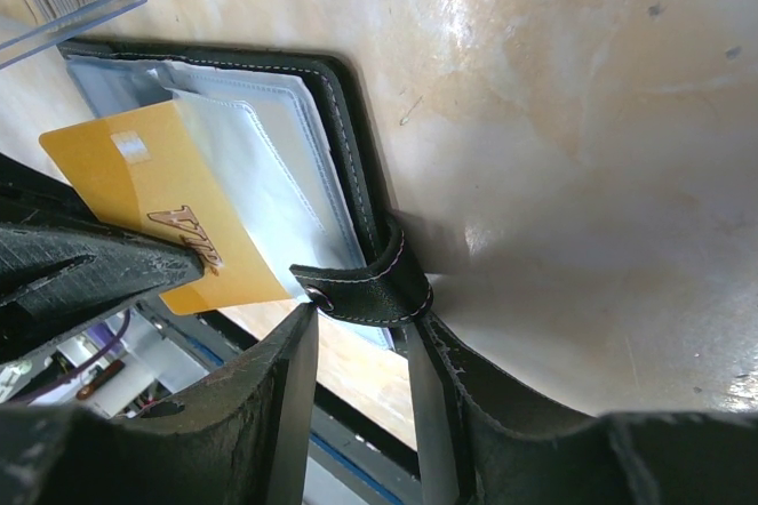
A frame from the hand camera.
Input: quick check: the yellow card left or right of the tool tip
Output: left
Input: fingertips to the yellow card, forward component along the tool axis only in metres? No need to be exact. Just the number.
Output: 0.04
